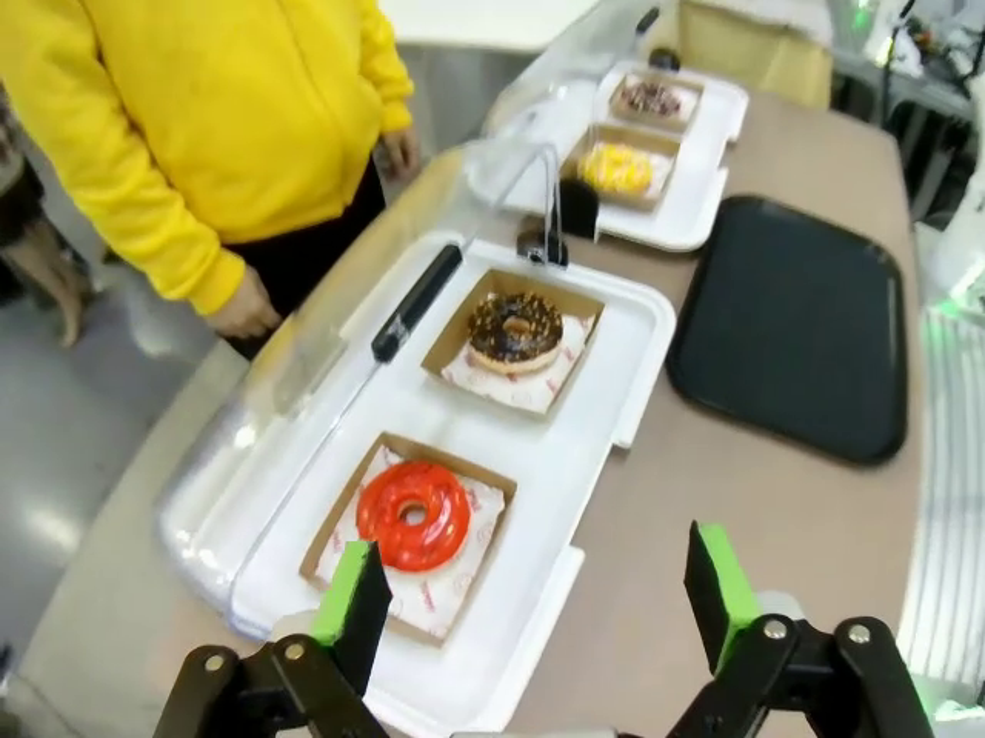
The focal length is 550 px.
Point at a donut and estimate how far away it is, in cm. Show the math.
Position in the image: (422, 488)
Opposite edges: (357, 516), (470, 516)
Size in pixels = 470 - 357 = 113 px
Physical size ≈ 9.0 cm
Distance from the camera = focal length · physical size / size in pixels = 550 · 9.0 / 113 = 43.8 cm
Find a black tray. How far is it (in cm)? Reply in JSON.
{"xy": [788, 345], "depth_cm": 52.8}
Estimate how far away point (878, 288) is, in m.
0.56
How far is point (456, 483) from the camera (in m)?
0.44
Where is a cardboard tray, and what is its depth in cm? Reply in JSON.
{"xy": [494, 283], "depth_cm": 57.5}
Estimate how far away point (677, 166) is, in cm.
69.1
